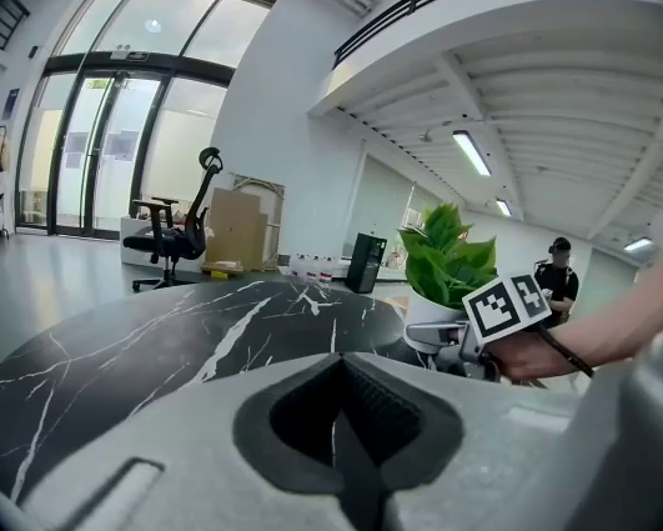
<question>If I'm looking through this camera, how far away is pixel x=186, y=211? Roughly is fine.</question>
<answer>229 cm.</answer>
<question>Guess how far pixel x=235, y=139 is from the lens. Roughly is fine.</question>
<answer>210 cm.</answer>
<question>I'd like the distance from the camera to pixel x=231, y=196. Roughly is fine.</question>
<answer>220 cm.</answer>
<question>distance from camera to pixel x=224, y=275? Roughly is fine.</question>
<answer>200 cm.</answer>
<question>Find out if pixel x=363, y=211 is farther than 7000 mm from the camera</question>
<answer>No.</answer>
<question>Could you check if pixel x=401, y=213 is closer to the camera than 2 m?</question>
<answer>No.</answer>
